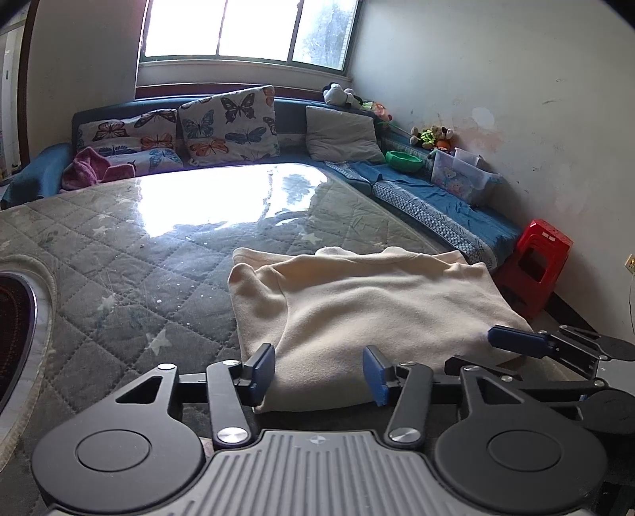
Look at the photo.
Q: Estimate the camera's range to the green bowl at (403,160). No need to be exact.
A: 1.85 meters
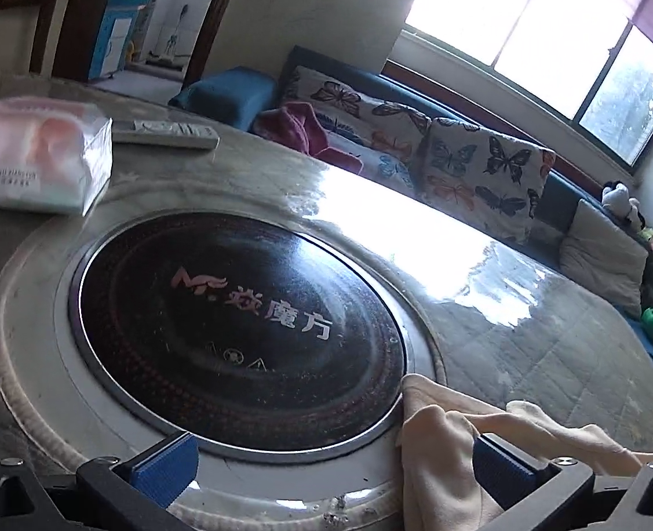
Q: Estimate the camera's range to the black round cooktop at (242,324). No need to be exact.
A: 0.26 meters
